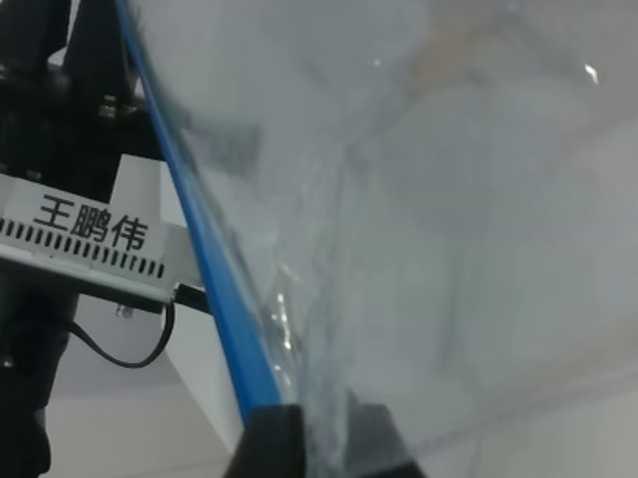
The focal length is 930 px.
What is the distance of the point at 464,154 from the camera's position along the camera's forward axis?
33.0 centimetres

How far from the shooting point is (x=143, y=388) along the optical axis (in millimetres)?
914

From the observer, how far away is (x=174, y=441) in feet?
3.13

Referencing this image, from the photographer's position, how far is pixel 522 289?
1.045 ft

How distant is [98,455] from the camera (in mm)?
931

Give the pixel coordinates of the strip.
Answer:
(218, 267)

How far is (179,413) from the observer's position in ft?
3.08

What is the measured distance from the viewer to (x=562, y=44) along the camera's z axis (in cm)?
31.2

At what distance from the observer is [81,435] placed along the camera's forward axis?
0.91 metres
